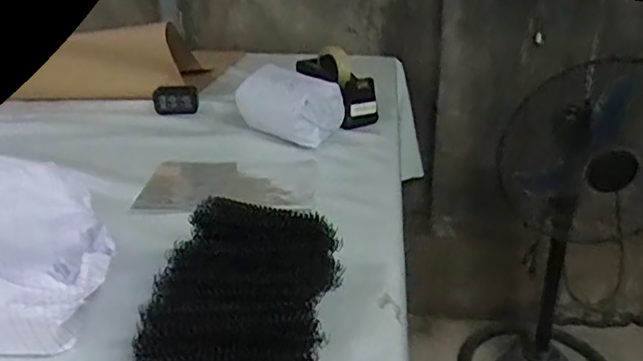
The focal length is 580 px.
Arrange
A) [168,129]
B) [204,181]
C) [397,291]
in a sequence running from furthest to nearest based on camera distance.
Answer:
1. [168,129]
2. [204,181]
3. [397,291]

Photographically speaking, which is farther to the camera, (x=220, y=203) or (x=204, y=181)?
(x=204, y=181)

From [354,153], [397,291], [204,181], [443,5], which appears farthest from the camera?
[443,5]

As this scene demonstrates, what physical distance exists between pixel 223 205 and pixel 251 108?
0.424 meters

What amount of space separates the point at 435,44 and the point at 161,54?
84.5cm

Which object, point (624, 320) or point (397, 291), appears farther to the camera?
point (624, 320)

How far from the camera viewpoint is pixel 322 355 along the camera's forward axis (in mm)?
554

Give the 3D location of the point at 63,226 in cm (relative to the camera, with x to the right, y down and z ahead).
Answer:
(-30.0, 5.4, 66.8)

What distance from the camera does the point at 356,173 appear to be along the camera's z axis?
95.6 cm

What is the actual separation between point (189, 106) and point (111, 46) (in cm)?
24.6

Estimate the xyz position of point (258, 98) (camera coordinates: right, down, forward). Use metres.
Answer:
(-0.115, -0.149, 1.054)

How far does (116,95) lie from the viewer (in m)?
1.325

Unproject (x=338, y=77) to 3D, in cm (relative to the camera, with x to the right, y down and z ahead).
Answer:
(3.6, -21.0, 118.5)

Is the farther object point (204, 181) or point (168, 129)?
point (168, 129)

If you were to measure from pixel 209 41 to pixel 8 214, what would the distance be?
1.347 meters

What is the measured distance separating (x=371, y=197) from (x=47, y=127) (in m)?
0.769

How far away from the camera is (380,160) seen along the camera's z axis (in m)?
1.014

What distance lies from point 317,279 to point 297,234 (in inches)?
2.01

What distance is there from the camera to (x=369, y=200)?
86.3 cm

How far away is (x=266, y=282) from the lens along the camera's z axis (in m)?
0.558

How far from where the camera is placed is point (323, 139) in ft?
3.481

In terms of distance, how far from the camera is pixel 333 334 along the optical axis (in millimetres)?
577

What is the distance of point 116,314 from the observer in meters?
0.626
